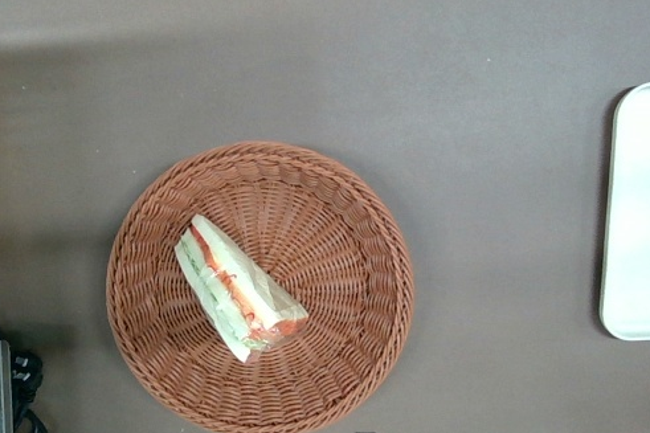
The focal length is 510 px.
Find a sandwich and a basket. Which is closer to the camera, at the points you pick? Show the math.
Sandwich: at (234, 291), depth ≈ 43.6 cm
Basket: at (342, 350), depth ≈ 53.6 cm
Depths: 43.6 < 53.6
Answer: sandwich
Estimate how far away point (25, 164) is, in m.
0.52
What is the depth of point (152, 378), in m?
0.50
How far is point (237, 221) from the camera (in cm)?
51.3
